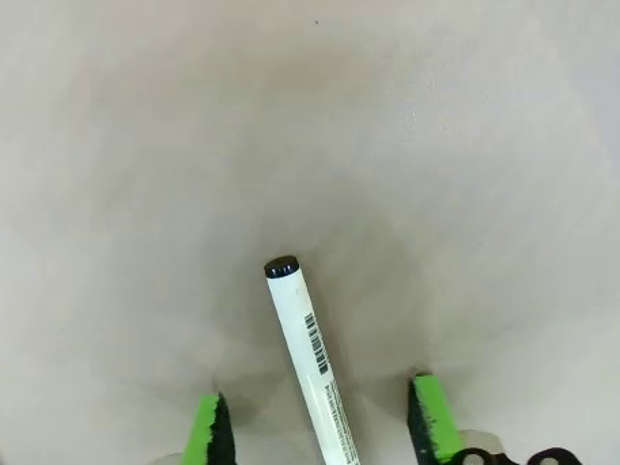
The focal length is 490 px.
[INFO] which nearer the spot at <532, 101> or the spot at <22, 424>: spot at <532, 101>
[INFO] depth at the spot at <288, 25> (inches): 4.7
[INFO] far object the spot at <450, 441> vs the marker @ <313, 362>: marker @ <313, 362>
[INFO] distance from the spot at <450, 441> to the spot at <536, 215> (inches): 2.7
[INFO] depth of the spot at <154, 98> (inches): 5.0
